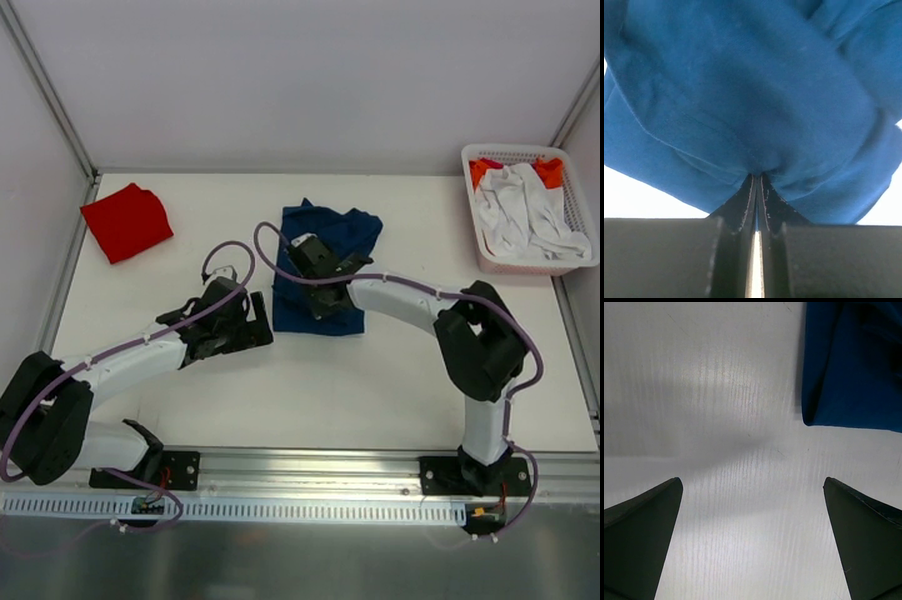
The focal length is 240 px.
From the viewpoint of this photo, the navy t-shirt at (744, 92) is 5.7 in away.
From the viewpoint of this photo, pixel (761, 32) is 5.2 in away.
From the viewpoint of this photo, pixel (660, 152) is 6.3 in away.
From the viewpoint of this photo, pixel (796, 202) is 6.4 in away.
